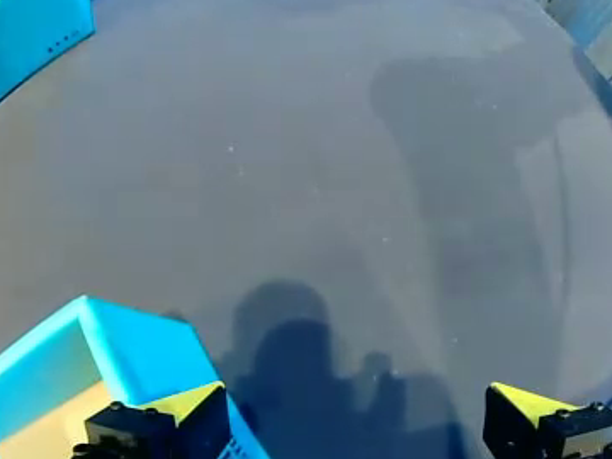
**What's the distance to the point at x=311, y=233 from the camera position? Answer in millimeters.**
approx. 289 mm

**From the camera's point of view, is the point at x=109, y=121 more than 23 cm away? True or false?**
true

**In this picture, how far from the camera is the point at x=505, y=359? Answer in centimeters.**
approx. 25.6 cm

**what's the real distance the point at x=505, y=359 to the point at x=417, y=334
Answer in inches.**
approx. 3.4 in

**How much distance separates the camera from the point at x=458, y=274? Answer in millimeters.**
approx. 279 mm

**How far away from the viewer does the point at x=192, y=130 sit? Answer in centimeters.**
approx. 32.1 cm

